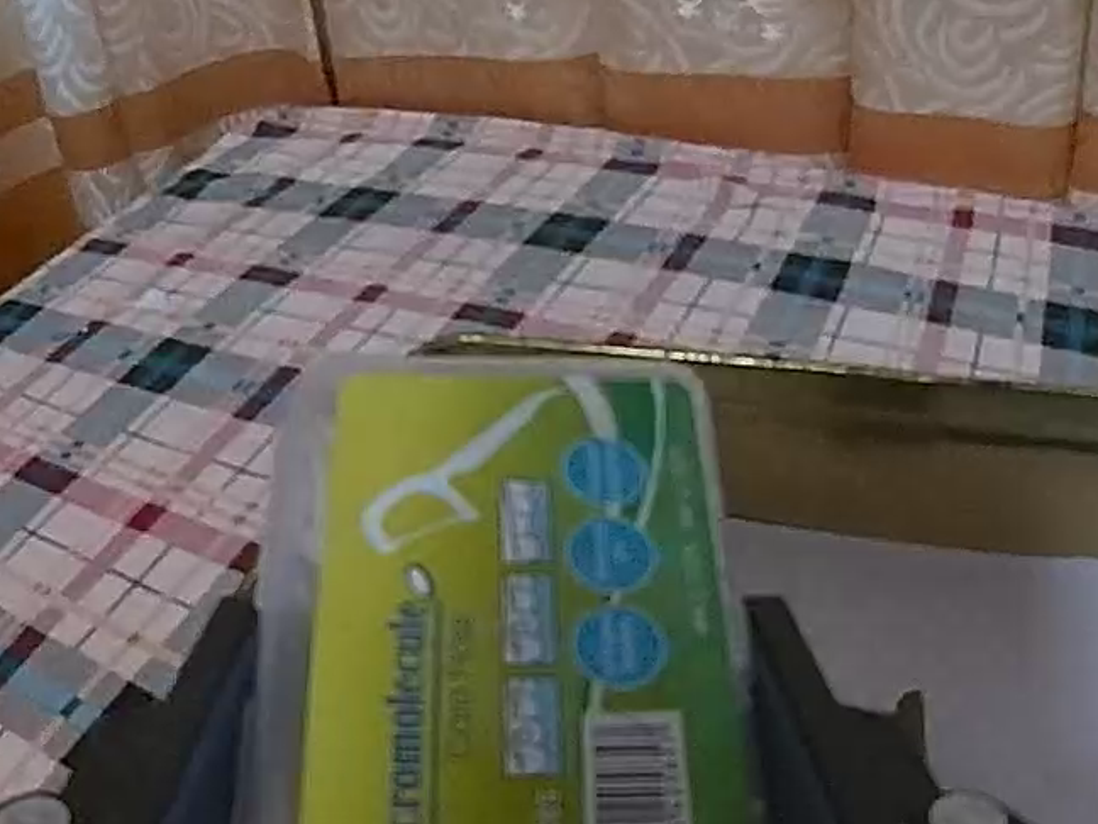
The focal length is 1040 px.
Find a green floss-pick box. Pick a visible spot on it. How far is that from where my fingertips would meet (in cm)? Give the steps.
Where the fingertips would meet: at (497, 631), depth: about 13.1 cm
Green floss-pick box: at (495, 802), depth: about 9.2 cm
Forward = object depth - fingertip depth = 9.2 - 13.1 = -3.9 cm
Right of the fingertips: about 0.0 cm
Down from the fingertips: about 0.7 cm
Total distance = sqrt(forward^2 + right^2 + down^2) = sqrt((-3.9)^2 + 0.0^2 + 0.7^2) = 4.0 cm
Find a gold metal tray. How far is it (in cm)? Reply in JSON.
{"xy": [975, 467], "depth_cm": 18.9}
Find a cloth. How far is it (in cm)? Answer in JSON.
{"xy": [5, 543], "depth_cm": 24.4}
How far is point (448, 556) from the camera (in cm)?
10.9
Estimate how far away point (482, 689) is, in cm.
9.9
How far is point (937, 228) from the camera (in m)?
0.33
